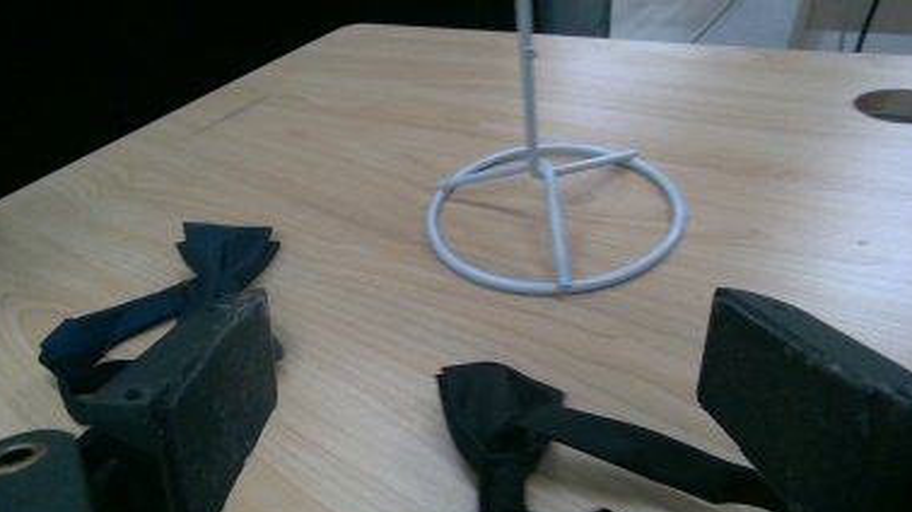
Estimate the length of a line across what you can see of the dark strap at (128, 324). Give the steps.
Actual span ≈ 11.8 cm
Edge pixels: (59, 380), (249, 227)
Span in the image = √((249 − 59)² + (380 − 227)²) = 244 px
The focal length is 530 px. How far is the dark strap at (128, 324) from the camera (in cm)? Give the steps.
Depth = focal length × actual span / span in the image = 530 × 11.8 / 244 = 25.6 cm
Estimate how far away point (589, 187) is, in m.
0.30
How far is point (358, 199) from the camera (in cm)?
33.0
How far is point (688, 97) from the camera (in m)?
0.36
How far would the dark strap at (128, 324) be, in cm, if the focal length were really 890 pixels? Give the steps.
Depth = focal length × actual span / span in the image = 890 × 11.8 / 244 = 43.0 cm
